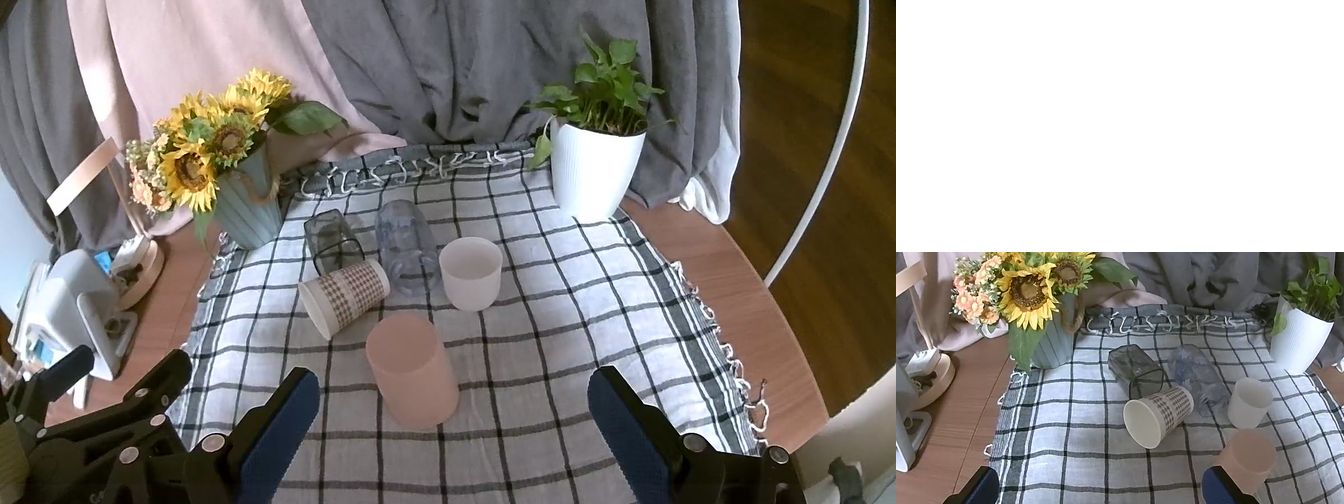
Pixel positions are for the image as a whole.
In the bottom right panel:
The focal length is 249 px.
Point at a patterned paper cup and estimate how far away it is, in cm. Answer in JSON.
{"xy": [1158, 414], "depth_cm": 30.7}
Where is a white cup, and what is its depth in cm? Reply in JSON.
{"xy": [1248, 402], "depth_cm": 31.1}
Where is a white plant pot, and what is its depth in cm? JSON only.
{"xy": [1299, 341], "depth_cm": 37.3}
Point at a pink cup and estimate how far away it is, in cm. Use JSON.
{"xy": [1251, 459], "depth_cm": 21.0}
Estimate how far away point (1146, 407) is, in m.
0.31
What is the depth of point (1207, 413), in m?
0.38
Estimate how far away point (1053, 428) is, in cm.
38.2
